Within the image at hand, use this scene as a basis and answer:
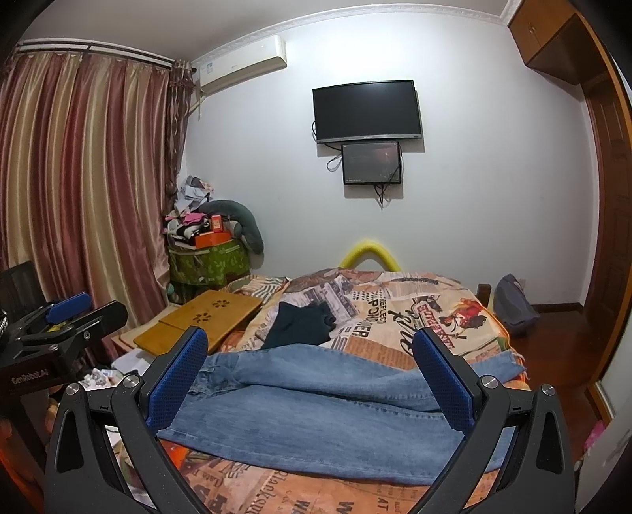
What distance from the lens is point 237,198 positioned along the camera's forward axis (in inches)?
77.70

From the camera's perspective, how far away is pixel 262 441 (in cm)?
26.1

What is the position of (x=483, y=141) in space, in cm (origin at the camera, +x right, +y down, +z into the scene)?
(121.1, -83.9, 121.9)

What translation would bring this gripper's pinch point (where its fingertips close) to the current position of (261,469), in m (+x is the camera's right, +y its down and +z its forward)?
(-0.060, 0.219, 0.088)

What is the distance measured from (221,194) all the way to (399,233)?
151.5 centimetres

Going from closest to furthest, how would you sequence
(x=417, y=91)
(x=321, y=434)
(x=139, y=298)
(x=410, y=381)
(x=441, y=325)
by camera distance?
1. (x=321, y=434)
2. (x=410, y=381)
3. (x=441, y=325)
4. (x=417, y=91)
5. (x=139, y=298)

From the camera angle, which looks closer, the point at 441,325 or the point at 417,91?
the point at 441,325

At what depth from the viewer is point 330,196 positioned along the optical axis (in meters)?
1.72

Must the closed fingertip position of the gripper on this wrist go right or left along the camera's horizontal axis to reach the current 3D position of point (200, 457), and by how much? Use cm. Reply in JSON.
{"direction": "left", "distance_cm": 14.7}

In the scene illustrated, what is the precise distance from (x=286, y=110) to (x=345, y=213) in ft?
3.08

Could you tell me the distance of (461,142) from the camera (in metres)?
1.29

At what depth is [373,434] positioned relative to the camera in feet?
0.94

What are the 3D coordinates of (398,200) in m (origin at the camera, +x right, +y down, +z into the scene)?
(0.616, -0.424, 1.568)

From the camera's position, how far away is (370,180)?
1523mm

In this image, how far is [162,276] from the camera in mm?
1727

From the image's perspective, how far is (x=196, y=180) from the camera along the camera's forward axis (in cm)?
197.7

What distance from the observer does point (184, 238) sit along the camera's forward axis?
66.50 inches

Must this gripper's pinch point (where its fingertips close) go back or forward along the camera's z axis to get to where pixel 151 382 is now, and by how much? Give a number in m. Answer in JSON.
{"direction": "back", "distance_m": 0.062}

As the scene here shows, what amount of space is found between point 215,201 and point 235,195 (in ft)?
0.67

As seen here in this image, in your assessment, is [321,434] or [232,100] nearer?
[321,434]

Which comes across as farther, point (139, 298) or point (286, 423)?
point (139, 298)

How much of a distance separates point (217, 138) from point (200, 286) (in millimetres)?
1305

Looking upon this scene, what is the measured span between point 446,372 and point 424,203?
1672 mm

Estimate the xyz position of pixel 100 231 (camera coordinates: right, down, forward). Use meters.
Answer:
(-1.424, -0.215, 1.213)

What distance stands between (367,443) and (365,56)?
2.08 metres

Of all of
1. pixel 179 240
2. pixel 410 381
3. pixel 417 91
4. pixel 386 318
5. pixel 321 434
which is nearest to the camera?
pixel 321 434

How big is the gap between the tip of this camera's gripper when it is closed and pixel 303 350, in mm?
433
